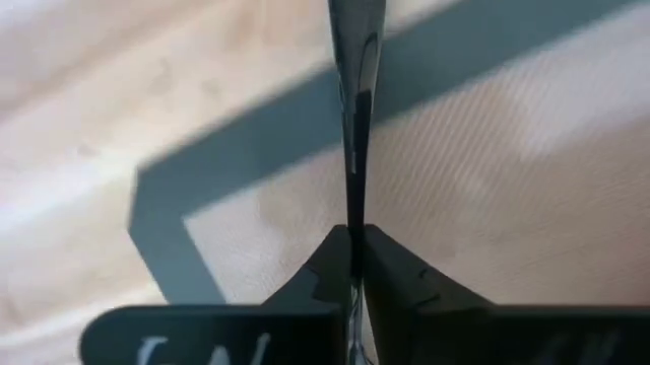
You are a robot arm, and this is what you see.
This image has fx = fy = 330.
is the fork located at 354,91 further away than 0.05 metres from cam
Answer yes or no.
yes

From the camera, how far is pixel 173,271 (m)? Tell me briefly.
Roughly 0.137 metres from the viewpoint.

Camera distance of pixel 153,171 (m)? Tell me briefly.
Somewhere near 0.128 metres.

